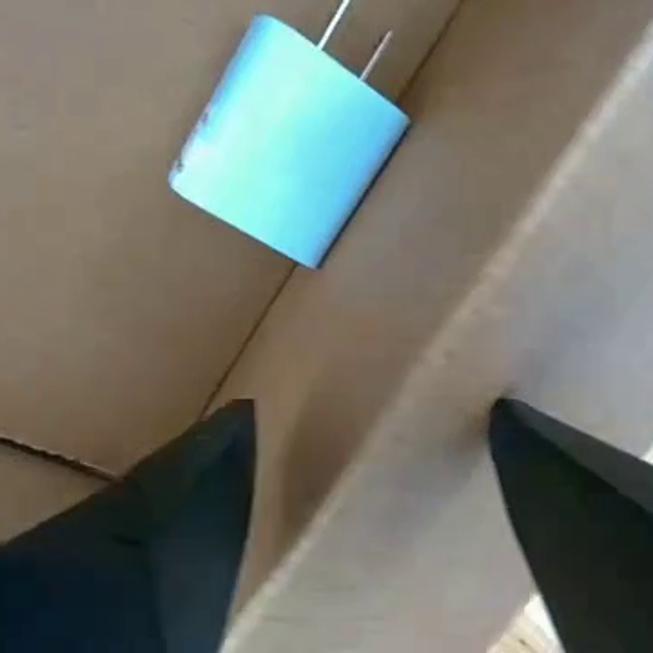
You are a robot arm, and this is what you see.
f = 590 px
Straight-line range from the fingertips to the small pale-blue plug adapter located at x=287, y=162: 0.070 m.
